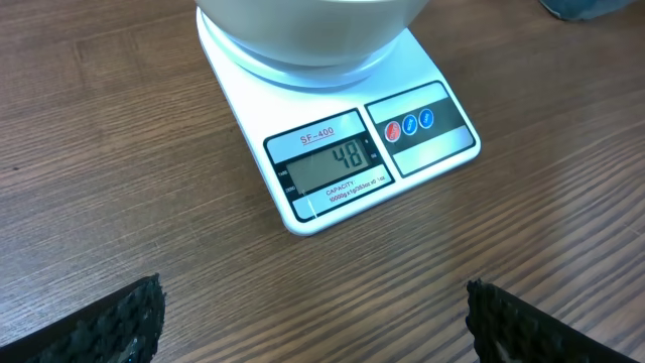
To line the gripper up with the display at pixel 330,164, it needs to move 0.5 cm right.
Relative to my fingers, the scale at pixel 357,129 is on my right.
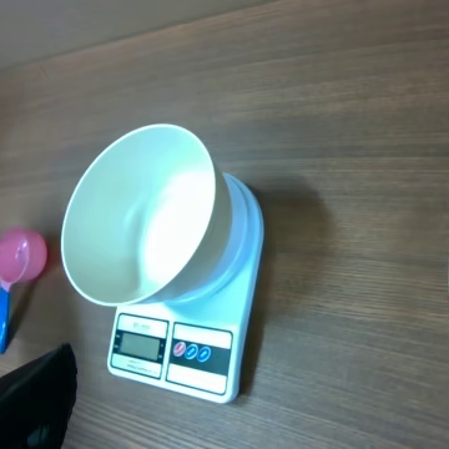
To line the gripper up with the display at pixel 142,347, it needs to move 13.1 cm left.
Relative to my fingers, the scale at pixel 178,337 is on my left.
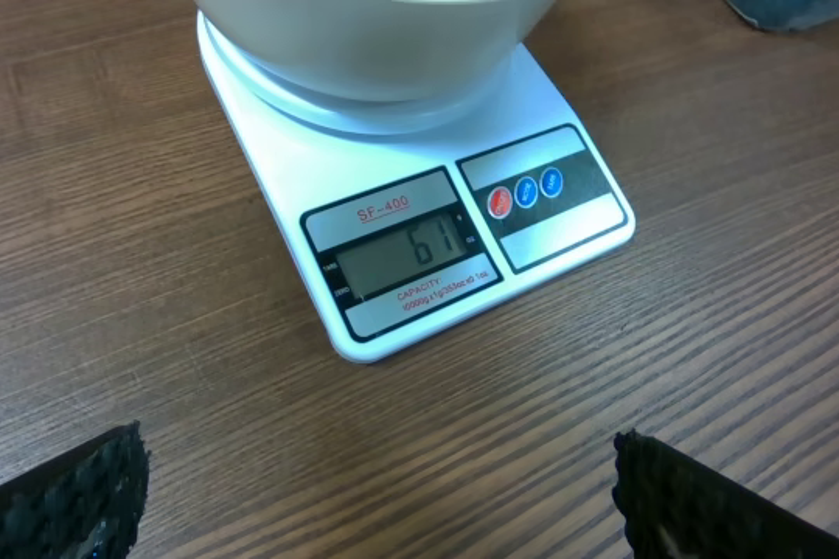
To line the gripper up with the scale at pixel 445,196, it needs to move 2.3 cm right.
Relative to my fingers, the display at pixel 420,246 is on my right.
